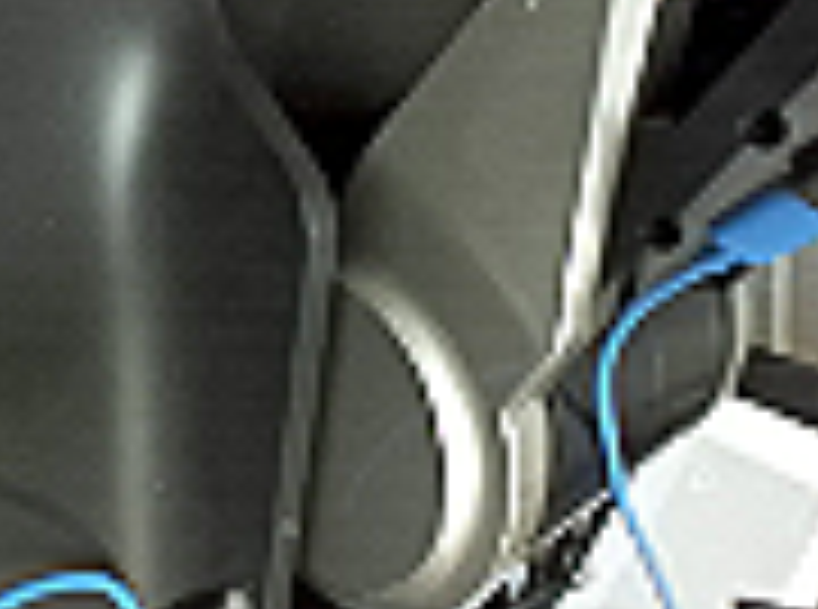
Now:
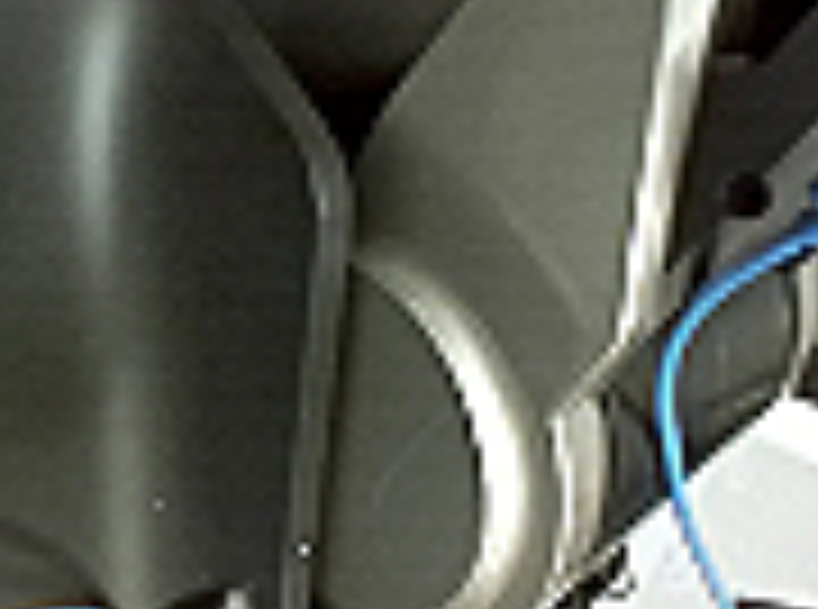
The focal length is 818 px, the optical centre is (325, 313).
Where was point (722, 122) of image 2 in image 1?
[645, 170]
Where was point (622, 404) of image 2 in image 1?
[567, 403]
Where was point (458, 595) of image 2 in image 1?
[423, 568]
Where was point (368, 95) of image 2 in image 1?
[356, 124]
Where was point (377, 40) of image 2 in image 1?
[361, 77]
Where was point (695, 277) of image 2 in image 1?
[623, 297]
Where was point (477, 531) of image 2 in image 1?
[439, 515]
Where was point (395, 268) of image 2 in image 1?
[373, 282]
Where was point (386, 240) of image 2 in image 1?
[368, 259]
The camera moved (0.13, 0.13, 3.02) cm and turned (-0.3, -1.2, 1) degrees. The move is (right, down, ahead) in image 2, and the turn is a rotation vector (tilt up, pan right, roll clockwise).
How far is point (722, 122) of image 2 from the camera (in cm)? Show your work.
Match in image 1: (645, 170)
Lens distortion: small
Without the rotation = (645, 170) rotated by (0.3, 1.2, -1) degrees = (663, 159)
Shift in x = 663 - 722 = -59 px
Pixels from centre = 663 - 325 = 338 px
Depth = (focal length * move right - pixels from centre * move ahead) / shift = (818 * 0.13 - 338 * 3.02) / (-59) = (106.34 - 1020.76) / (-59) = -914.42 / (-59) = 15.5 cm
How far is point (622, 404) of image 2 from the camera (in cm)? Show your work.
Match in image 1: (567, 403)
Lens distortion: small
Without the rotation = (567, 403) rotated by (0.3, 1.2, -1) degrees = (587, 395)
Shift in x = 587 - 622 = -35 px
Pixels from centre = 587 - 325 = 262 px
Depth = (focal length * move right - pixels from centre * move ahead) / shift = (818 * 0.13 - 262 * 3.02) / (-35) = (106.34 - 791.24) / (-35) = -684.9 / (-35) = 19.6 cm
